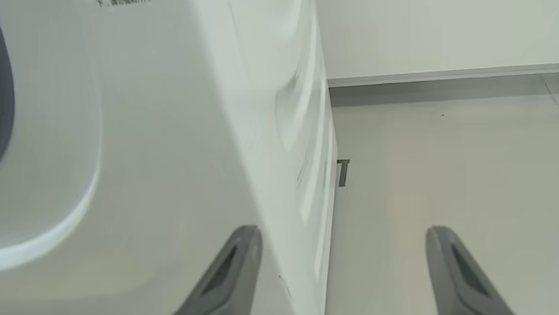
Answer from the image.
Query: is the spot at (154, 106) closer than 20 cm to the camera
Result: no
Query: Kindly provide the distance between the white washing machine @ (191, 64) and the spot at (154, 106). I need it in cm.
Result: 3.8 cm
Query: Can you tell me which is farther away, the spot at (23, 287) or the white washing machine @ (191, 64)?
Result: the spot at (23, 287)
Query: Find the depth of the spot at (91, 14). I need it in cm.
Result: 24.5 cm
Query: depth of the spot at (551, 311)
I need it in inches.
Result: 18.6 in
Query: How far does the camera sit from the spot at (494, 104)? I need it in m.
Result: 0.890 m
